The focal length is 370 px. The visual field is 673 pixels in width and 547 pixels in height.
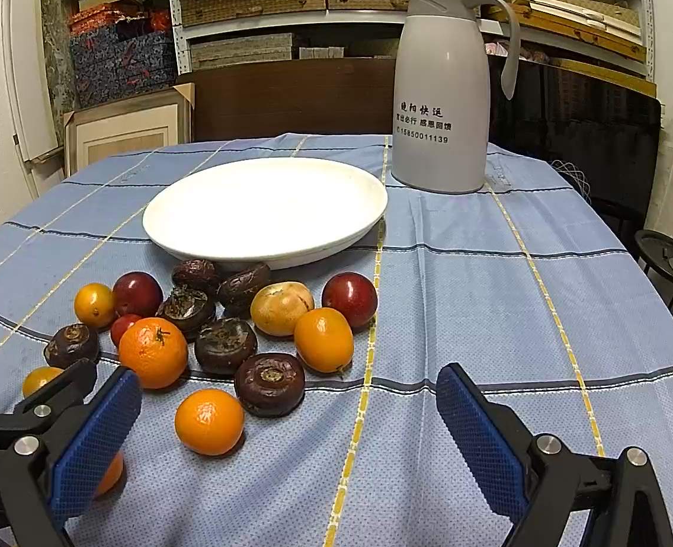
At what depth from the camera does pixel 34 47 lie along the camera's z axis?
0.888 meters

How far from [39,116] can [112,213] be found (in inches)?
49.39

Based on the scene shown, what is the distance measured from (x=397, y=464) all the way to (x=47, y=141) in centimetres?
172.6

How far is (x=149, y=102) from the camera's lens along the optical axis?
1.131m

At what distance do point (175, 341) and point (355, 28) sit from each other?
129.4 cm

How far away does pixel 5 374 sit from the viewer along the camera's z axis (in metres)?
0.193

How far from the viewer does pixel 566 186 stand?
45.7cm

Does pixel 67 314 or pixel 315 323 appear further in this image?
pixel 67 314

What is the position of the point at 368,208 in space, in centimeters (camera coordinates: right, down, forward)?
(3.4, -6.8, 37.9)

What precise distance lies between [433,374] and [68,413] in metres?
0.201

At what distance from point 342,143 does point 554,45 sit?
1055mm

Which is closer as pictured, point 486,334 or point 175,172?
point 486,334

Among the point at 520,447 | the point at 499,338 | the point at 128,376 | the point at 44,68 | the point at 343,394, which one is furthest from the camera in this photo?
the point at 44,68

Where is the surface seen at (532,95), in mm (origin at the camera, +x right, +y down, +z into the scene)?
(708, -605, 1033)

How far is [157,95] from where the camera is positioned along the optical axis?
1.123m

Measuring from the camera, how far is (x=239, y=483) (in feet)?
0.521

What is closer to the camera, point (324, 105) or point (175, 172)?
point (175, 172)

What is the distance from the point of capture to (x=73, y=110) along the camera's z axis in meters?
1.241

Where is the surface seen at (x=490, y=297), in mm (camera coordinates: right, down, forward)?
(128, 20, 283)

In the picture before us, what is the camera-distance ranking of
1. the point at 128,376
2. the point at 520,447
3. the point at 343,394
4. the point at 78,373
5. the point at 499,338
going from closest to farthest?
the point at 520,447, the point at 128,376, the point at 78,373, the point at 343,394, the point at 499,338

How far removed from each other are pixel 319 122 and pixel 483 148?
0.855m

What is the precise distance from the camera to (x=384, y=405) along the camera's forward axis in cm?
20.1

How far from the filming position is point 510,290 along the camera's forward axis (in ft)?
0.952
